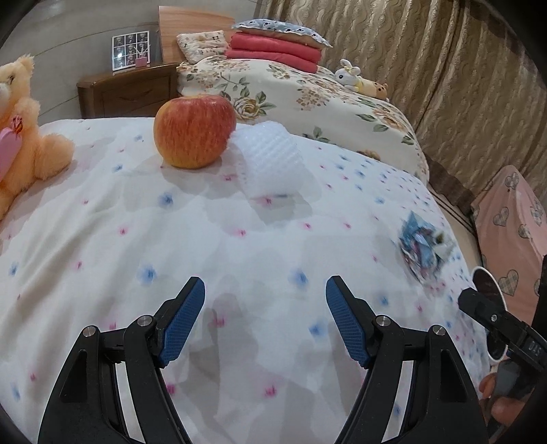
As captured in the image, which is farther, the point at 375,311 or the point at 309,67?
the point at 309,67

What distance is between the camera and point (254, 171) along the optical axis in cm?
17.5

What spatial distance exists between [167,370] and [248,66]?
1167 mm

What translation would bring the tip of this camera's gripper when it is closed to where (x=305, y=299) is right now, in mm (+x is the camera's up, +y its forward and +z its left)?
(-19, 13, -30)

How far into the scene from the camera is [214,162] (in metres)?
0.231

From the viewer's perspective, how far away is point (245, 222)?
180 millimetres

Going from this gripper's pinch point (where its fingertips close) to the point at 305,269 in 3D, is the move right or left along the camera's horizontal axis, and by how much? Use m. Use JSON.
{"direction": "right", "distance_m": 0.033}

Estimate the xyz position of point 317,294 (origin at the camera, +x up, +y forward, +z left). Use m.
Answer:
(-0.052, 0.147, -0.040)

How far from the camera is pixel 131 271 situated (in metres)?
0.129

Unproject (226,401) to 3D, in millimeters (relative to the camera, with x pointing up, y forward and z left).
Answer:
(-101, 88, 21)

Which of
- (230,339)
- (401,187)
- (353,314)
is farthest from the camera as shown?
(401,187)

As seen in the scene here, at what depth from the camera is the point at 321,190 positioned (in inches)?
9.20

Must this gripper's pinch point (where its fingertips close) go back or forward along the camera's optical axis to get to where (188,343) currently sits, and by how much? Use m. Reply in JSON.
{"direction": "back", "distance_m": 0.023}

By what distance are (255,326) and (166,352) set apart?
7.1 centimetres

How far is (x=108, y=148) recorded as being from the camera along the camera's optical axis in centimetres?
22.5

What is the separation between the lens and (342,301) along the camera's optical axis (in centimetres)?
9.1

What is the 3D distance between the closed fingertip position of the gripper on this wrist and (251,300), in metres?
0.019

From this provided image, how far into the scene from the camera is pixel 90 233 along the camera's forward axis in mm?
137

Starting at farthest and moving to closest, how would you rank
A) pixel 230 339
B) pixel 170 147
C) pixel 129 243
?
pixel 170 147 → pixel 129 243 → pixel 230 339

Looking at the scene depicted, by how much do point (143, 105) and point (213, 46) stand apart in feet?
2.264

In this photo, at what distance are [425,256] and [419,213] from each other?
0.120m

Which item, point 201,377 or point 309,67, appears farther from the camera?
point 309,67

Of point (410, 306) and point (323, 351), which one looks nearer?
point (323, 351)

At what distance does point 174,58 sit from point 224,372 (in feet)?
4.966

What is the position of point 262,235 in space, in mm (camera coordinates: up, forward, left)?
(-9, 175, 1)

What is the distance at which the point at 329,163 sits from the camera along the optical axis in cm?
28.0

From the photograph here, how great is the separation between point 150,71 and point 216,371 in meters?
1.240
